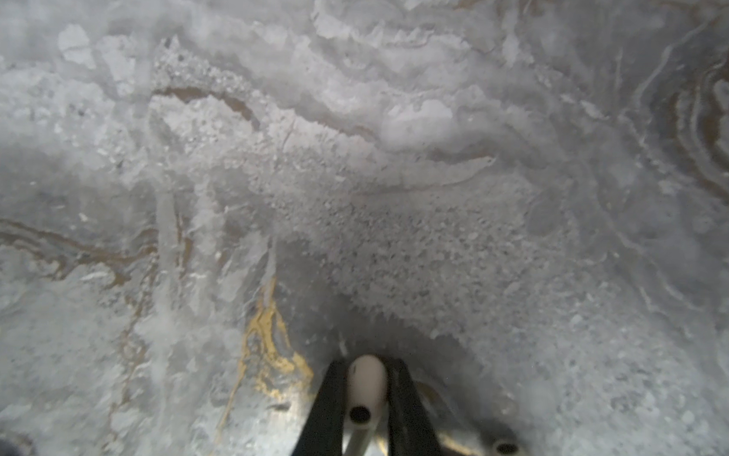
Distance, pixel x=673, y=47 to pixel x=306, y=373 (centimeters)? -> ~15.5 centimeters.
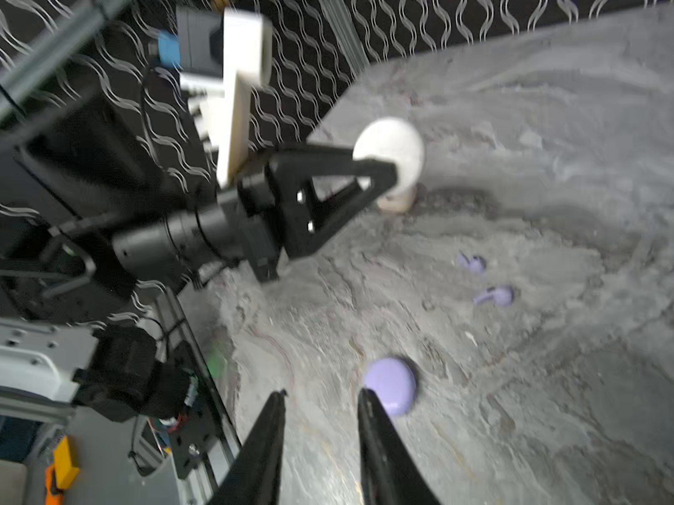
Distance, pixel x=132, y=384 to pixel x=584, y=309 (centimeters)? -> ~45.4 centimeters.
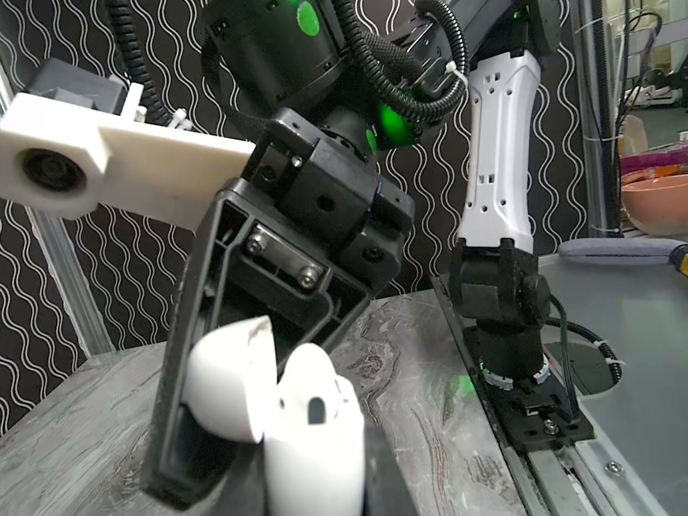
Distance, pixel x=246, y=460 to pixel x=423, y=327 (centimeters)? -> ~54.2 centimeters.
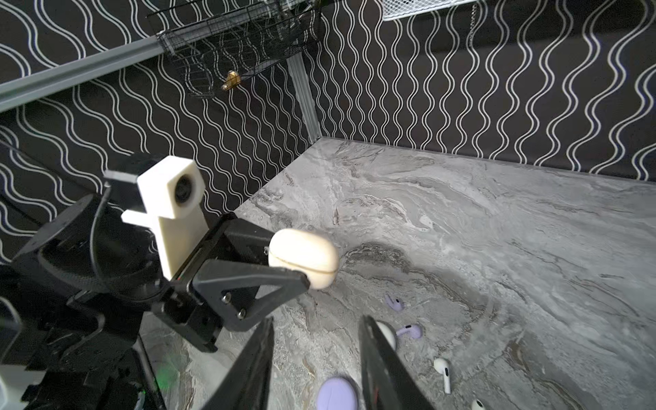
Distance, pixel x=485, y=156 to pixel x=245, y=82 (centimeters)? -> ~66.7 centimeters.
